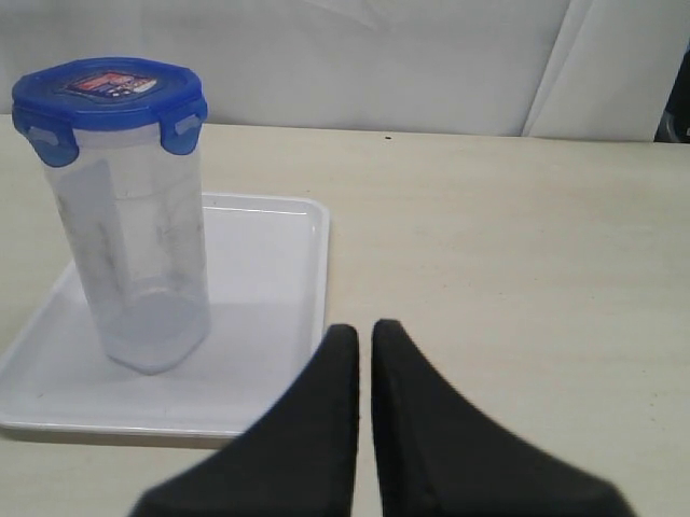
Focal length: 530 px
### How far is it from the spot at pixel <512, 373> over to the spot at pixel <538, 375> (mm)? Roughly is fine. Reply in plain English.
~18 millimeters

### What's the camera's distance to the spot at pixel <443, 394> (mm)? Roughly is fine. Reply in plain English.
83 millimeters from the camera.

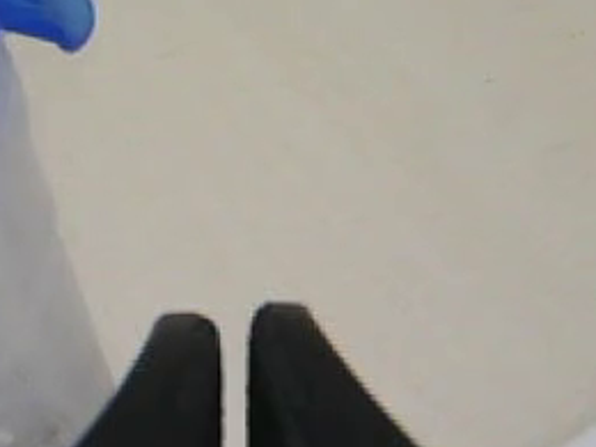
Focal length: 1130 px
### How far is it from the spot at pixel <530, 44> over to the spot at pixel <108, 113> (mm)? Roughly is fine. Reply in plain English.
~150 millimeters

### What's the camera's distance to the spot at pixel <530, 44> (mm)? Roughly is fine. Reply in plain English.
401 millimeters from the camera.

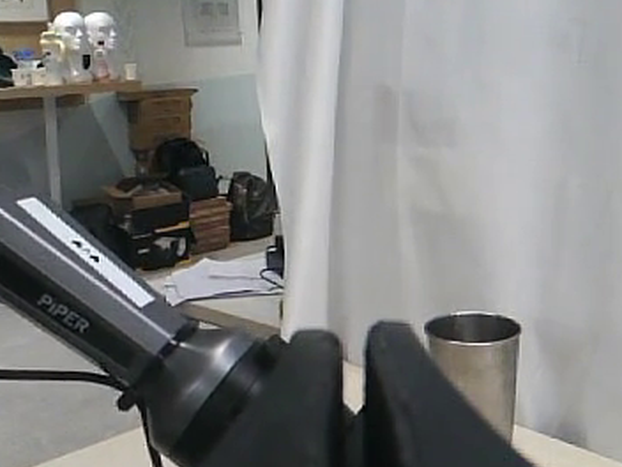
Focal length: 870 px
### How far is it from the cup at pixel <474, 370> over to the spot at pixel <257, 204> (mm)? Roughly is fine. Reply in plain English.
~3917 millimeters

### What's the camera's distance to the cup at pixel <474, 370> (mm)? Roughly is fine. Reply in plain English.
739 millimeters from the camera.

